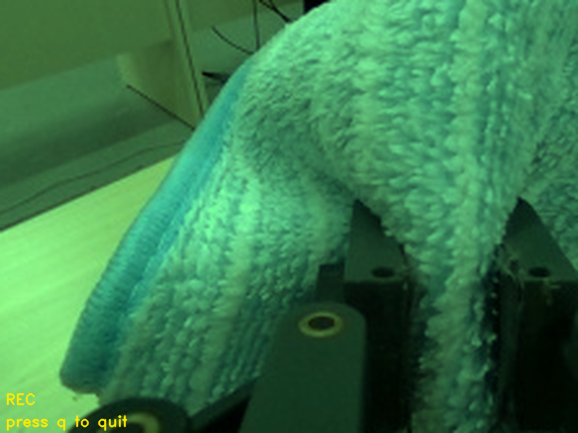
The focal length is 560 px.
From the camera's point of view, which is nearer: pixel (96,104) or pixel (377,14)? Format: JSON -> {"estimate": "pixel (377,14)"}
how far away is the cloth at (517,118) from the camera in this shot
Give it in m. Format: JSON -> {"estimate_m": 0.08}
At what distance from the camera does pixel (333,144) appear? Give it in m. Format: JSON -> {"estimate_m": 0.10}
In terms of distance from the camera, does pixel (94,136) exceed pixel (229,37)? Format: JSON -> {"estimate": false}
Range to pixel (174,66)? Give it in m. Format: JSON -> {"estimate_m": 1.82}
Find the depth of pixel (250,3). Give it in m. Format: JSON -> {"estimate_m": 1.79}
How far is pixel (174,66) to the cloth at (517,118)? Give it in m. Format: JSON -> {"estimate_m": 1.84}
